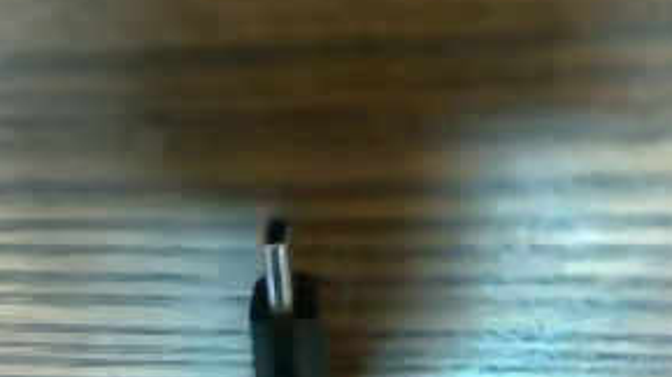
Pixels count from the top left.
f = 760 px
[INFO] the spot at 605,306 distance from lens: 88 millimeters
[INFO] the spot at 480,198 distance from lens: 82 millimeters
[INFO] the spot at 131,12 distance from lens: 73 millimeters
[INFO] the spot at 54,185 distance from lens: 83 millimeters
